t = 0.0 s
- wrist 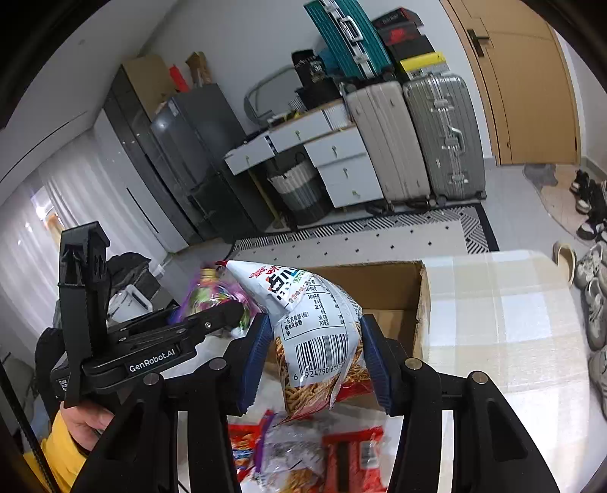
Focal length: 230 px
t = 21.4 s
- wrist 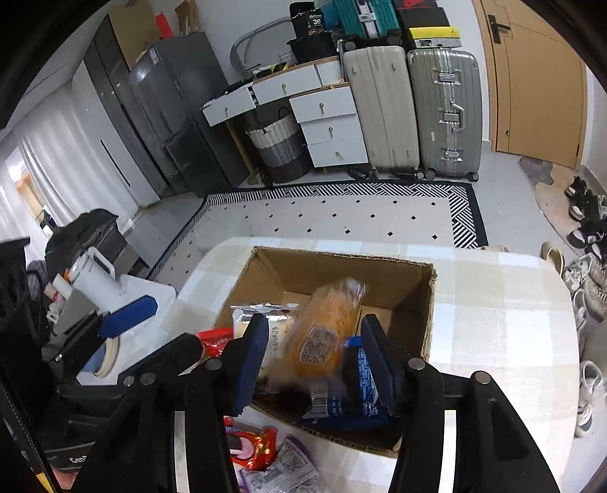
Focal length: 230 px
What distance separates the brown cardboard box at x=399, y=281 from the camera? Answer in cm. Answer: About 23.4 centimeters.
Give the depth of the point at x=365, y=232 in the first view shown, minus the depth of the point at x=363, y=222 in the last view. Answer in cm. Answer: 31.5 centimeters.
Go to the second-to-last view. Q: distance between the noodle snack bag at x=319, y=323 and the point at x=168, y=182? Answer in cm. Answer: About 287.0 centimeters.
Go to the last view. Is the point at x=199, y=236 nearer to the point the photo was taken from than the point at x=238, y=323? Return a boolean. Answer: False
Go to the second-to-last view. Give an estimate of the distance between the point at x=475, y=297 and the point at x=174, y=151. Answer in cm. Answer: About 253.3 centimeters.
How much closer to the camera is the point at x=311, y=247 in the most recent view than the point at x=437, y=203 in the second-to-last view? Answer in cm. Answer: 89.6 centimeters.
